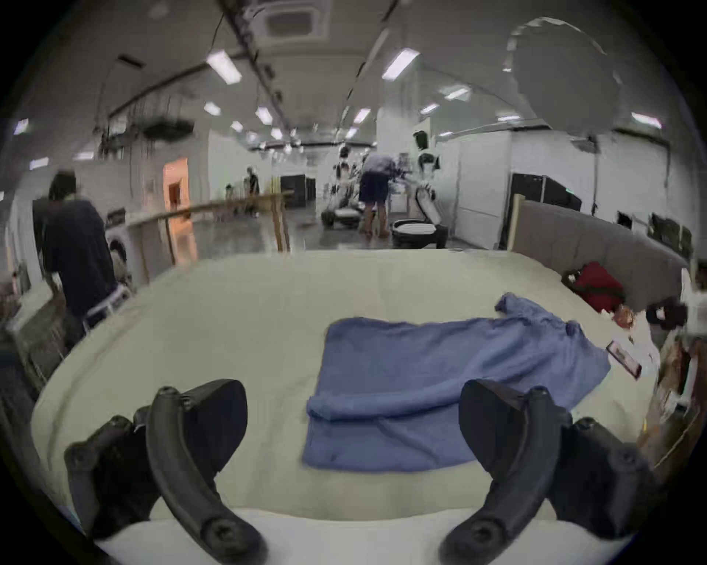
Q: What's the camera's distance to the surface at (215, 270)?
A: Looks like 965 mm.
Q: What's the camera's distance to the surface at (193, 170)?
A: Looks like 4704 mm.
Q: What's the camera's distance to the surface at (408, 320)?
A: Looks like 523 mm.
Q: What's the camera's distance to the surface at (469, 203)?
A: Looks like 2751 mm.
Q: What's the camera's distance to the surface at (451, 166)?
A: Looks like 2957 mm.
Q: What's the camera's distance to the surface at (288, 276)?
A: Looks like 846 mm.
